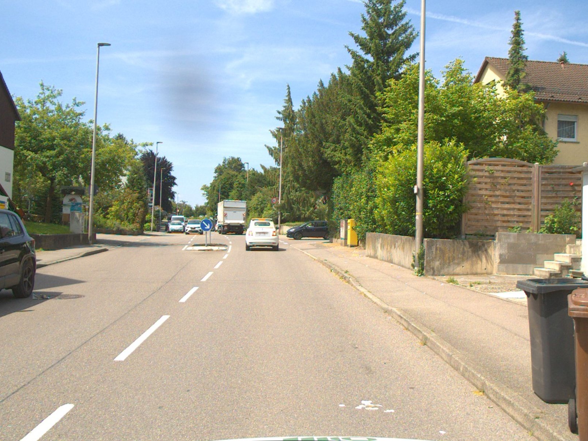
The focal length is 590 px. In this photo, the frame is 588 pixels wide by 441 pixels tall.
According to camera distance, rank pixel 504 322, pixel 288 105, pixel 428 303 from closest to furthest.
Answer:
pixel 504 322
pixel 428 303
pixel 288 105

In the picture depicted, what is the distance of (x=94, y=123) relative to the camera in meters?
34.4

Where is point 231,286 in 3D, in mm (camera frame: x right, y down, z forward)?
(-1383, 1408, 13219)

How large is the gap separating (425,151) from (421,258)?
126 inches

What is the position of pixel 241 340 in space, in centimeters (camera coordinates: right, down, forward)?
(-65, 143, 740)

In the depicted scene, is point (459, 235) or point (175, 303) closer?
point (175, 303)

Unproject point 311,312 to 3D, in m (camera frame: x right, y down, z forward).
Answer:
(0.28, 1.42, 9.67)

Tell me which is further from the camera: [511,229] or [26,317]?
[511,229]

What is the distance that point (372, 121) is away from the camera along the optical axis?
2935cm

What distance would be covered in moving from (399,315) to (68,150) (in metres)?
27.1

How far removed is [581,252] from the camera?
1433cm

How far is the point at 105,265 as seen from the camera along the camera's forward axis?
19228 mm

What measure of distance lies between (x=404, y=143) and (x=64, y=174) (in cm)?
1907

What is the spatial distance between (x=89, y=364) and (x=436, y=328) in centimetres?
417

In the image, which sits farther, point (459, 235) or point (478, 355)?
point (459, 235)

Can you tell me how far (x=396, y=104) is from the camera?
2018cm

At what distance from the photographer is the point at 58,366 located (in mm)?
6127

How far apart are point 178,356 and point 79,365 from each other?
40.2 inches

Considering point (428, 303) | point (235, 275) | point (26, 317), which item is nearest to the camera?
point (26, 317)

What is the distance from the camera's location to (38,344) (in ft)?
23.9

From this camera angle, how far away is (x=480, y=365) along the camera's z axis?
571 cm

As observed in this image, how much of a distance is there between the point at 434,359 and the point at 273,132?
5908 centimetres

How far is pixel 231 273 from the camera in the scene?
16.7m
